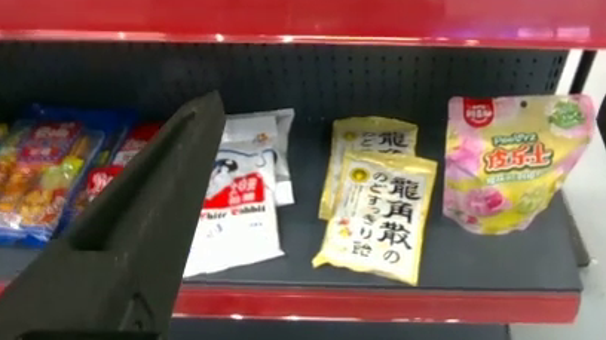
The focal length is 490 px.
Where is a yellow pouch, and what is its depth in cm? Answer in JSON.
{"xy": [375, 235], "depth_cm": 63.0}
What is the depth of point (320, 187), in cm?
71.3
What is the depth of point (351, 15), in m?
0.308
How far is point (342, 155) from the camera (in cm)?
73.1
